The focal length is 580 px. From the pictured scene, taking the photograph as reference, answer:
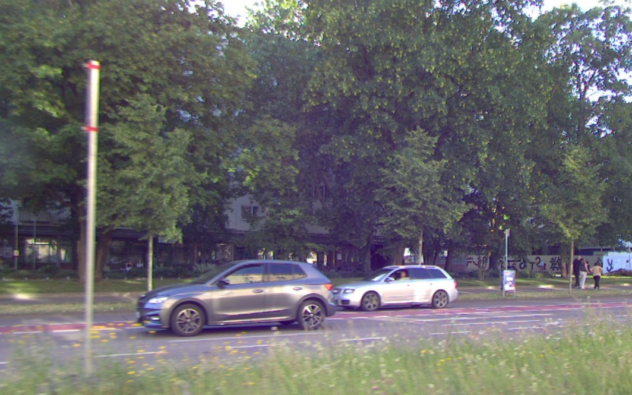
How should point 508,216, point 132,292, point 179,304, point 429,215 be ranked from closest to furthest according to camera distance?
point 179,304
point 132,292
point 429,215
point 508,216

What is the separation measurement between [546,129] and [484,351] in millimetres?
34793

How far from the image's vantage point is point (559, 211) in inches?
1111

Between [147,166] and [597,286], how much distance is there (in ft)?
74.5

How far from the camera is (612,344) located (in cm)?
635

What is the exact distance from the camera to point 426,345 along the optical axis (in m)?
6.61

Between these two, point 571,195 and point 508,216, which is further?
point 508,216

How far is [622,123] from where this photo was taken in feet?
125

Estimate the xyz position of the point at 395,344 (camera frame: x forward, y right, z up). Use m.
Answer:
(6.83, 0.96, -1.69)

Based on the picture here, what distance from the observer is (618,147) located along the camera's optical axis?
37275 millimetres

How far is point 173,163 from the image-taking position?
803 inches

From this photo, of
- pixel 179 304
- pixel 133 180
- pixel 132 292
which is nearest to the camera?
pixel 179 304

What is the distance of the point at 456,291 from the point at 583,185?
39.5 ft

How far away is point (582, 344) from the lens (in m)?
6.61

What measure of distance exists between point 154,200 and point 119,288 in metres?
6.26

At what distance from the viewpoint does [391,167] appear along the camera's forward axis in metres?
24.7

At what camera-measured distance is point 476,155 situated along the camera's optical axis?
28847mm

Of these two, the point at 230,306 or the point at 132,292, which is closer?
the point at 230,306

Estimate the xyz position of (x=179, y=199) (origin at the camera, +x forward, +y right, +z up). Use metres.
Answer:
(19.22, -4.27, -0.10)

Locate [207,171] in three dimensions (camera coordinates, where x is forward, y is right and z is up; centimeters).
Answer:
(2629, -466, 101)

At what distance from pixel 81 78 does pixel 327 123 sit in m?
26.7

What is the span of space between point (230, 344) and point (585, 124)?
117 feet

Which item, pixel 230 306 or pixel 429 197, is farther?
pixel 429 197
